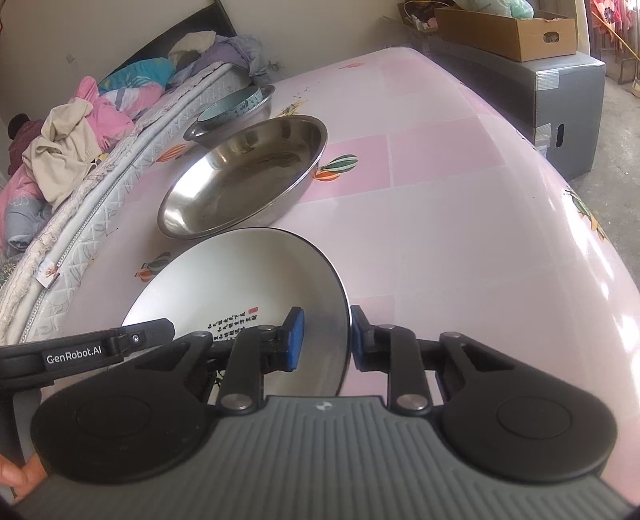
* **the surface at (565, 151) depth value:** 25 in
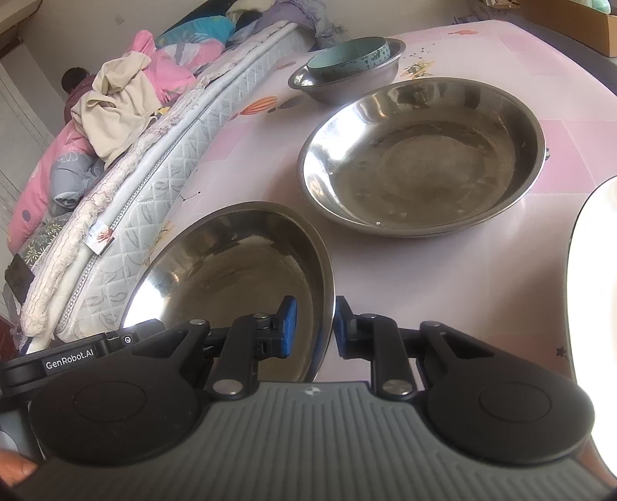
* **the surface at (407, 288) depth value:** 7 in
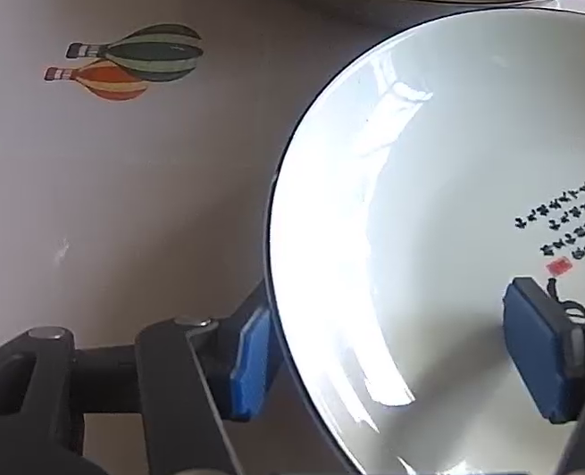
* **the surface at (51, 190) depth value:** 8 in
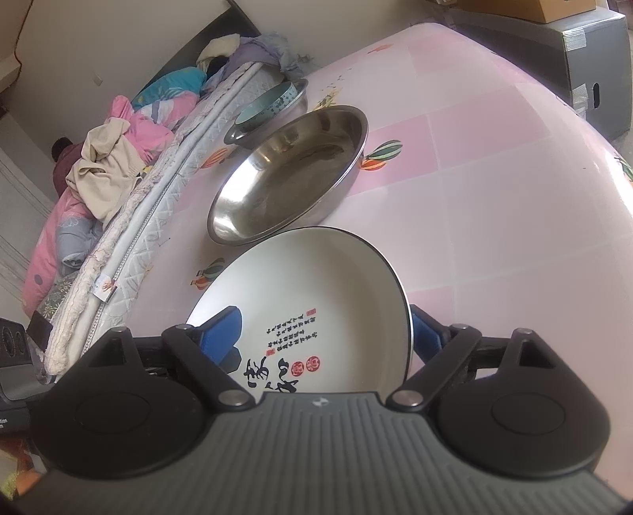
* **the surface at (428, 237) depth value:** 7 in
